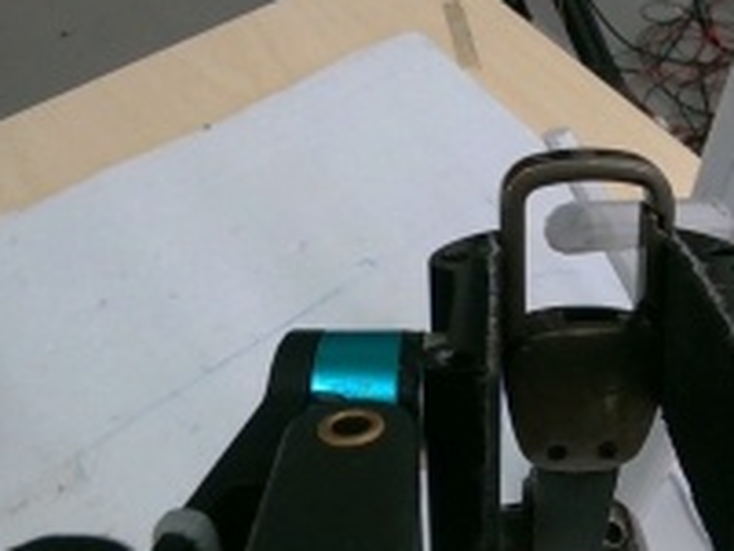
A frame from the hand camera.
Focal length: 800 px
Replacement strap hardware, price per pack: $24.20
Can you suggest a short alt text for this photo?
A close view of a black gripper with a bronze-toned metal loop, over a white sheet on a wooden table.
depth of the spot at (567,395)
Approx. 4.0 inches
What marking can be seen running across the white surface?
A faint, thin bluish line runs diagonally across it.
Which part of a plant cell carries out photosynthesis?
Photosynthesis takes place in the chloroplasts.
i need the depth for pixel (699,282)
Approx. 3.3 inches
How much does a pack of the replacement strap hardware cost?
A pack costs $24.20.
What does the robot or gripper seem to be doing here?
It seems to be holding or picking up a dark metal buckle-like piece above a table.
